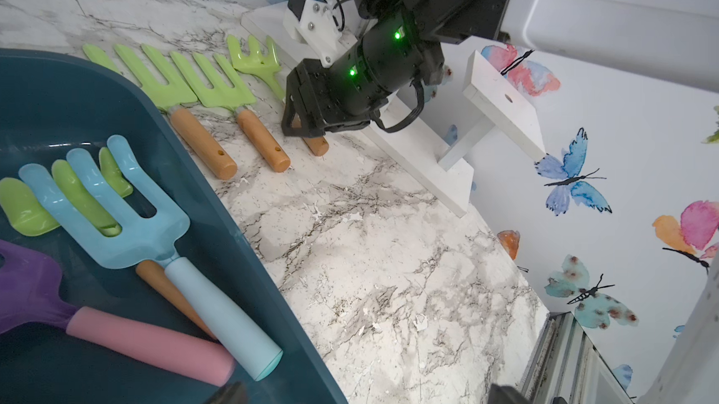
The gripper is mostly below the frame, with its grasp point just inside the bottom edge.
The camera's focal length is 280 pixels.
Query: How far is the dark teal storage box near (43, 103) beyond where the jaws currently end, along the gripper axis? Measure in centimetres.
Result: 16.0 cm
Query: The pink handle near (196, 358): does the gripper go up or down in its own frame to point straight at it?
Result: down
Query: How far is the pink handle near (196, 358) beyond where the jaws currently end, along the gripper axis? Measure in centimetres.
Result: 7.8 cm
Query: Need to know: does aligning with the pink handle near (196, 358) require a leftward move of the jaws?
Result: yes
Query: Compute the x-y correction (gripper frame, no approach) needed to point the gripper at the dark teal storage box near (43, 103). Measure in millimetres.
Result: 234 mm left and 78 mm up
